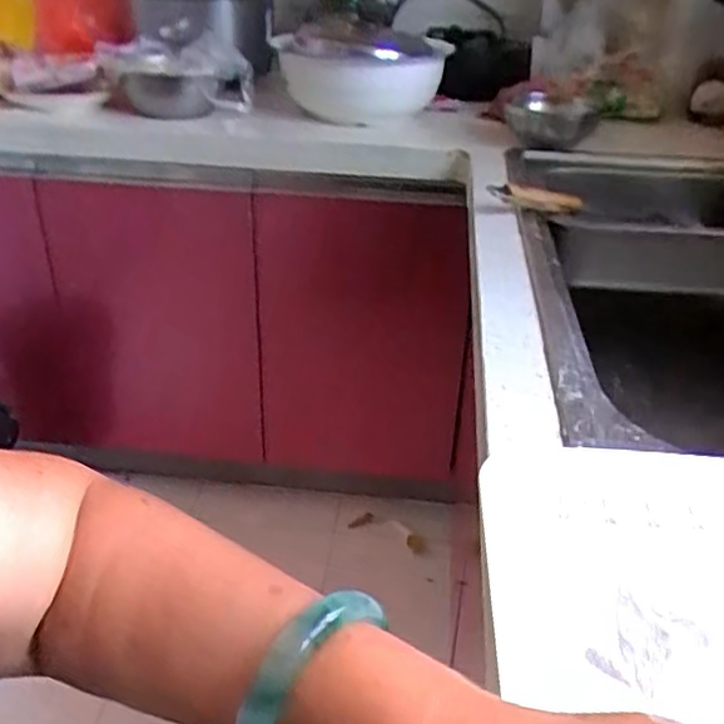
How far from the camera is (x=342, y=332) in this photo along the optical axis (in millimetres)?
1366

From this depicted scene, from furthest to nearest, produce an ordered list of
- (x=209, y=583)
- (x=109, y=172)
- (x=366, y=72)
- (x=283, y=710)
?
(x=109, y=172), (x=366, y=72), (x=209, y=583), (x=283, y=710)

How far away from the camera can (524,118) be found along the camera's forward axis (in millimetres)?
1026

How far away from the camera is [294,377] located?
139.8 centimetres

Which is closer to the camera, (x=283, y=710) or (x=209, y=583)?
(x=283, y=710)

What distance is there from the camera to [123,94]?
1091 mm

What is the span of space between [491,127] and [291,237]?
0.368 metres

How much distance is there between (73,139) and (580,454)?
922 millimetres

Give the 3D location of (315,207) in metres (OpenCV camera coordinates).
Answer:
(-0.074, -0.244, 1.181)

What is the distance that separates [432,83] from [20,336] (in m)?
0.930

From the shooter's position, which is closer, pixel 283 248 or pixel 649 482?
pixel 649 482

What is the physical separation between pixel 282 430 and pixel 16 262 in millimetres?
590

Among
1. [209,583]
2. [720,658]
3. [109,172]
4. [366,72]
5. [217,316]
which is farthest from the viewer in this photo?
[217,316]

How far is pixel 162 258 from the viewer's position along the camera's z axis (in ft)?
4.416

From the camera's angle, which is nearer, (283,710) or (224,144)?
(283,710)

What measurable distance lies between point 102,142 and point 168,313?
36.4 centimetres

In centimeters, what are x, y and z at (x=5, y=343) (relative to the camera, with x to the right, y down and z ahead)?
(-70.6, -3.6, 148.2)

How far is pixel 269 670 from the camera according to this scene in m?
0.259

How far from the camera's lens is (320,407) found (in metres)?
1.448

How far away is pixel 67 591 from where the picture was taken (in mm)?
306

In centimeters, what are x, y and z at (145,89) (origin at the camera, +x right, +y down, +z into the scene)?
(-30.6, -38.6, 105.8)

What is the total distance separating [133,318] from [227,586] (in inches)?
46.78

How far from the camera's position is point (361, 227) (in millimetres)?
1227
